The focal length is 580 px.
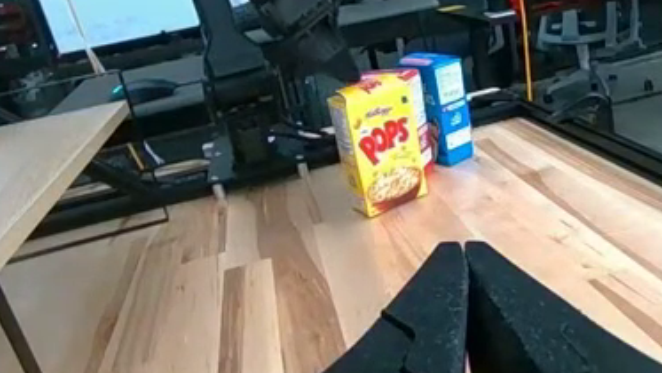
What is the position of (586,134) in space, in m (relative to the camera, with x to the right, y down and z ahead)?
(0.304, -0.062, 0.648)

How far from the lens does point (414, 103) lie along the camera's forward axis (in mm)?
600

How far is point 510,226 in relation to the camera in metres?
0.51

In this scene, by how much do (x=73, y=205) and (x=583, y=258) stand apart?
624mm

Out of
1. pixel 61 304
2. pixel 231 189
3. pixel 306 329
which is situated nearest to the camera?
pixel 306 329

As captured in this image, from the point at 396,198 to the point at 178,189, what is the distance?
30.8cm

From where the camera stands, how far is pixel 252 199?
71.9cm

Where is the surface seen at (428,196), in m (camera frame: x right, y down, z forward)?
(0.105, 0.010, 0.607)

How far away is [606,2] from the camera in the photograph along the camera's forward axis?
7.518 feet

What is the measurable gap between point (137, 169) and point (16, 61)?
268.2cm

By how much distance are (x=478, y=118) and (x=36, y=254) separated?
0.57 m

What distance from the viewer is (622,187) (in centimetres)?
52.4

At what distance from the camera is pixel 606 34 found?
3.10 metres

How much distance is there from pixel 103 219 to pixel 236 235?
0.23 metres

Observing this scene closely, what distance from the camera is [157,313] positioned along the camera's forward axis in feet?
1.69

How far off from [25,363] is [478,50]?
8.747 feet

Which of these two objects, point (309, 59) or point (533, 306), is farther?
point (309, 59)

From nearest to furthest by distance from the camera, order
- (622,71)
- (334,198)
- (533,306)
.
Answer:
(533,306), (334,198), (622,71)

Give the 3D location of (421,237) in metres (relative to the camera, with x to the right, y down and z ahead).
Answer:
(0.085, 0.047, 0.531)

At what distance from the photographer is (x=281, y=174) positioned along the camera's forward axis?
2.508 ft

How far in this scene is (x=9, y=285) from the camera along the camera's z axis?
25.42 inches

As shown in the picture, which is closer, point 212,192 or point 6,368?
point 6,368

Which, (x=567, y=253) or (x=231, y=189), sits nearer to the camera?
(x=567, y=253)
